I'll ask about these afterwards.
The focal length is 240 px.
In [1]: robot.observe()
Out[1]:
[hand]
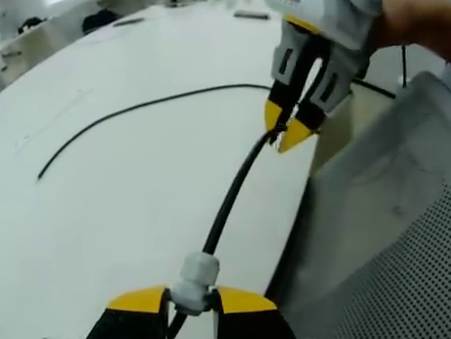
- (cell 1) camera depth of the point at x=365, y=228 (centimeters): 20.6
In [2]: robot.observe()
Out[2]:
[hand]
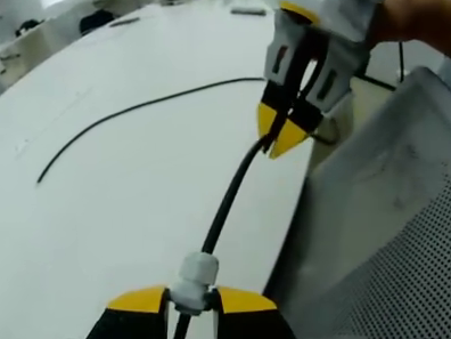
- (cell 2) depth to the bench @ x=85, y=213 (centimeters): 31.4
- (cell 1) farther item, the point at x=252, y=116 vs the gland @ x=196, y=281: point at x=252, y=116
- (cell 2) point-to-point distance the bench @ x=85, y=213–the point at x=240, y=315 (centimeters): 32.1
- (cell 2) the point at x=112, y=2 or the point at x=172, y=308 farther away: point at x=112, y=2
